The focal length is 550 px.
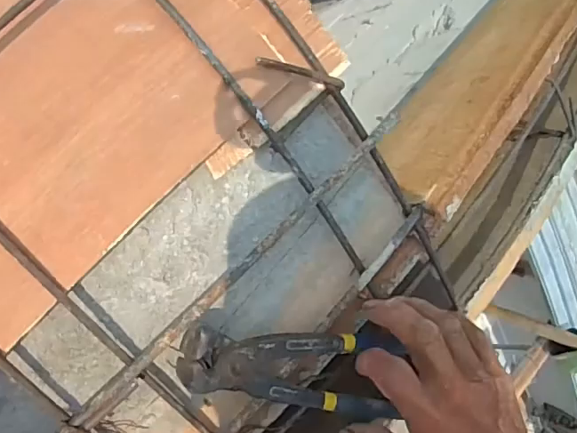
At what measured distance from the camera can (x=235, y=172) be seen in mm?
306

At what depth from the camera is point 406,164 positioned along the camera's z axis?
44.8 centimetres

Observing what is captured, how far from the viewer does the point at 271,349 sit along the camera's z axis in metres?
0.294

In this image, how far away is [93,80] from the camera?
251 millimetres

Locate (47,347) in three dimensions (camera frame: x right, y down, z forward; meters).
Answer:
(-0.127, 0.069, 0.264)

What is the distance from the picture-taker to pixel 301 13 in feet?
1.012

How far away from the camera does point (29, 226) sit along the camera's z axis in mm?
242

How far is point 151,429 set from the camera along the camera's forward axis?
0.297 m

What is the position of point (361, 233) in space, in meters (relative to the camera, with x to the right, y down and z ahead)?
(0.047, 0.010, 0.351)

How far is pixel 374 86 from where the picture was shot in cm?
74.3

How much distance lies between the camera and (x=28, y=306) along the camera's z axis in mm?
245
